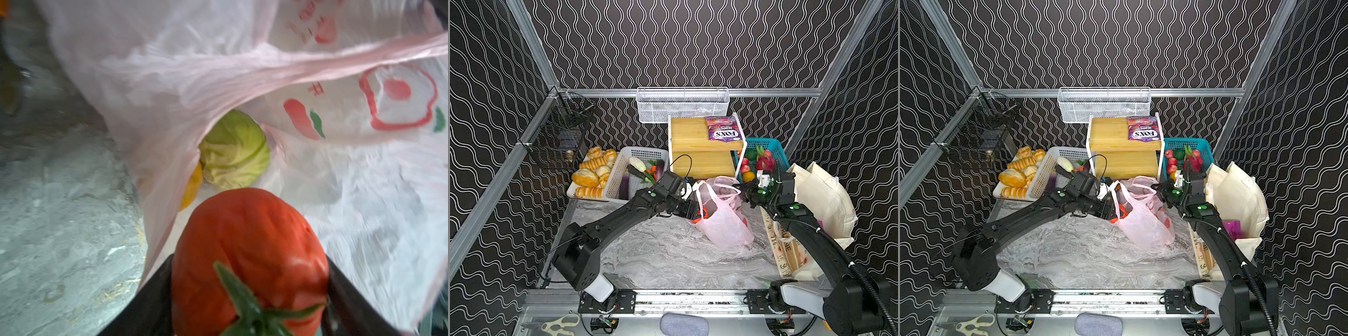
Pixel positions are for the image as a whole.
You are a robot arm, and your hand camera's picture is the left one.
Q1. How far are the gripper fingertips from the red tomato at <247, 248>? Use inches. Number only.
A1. 1.3

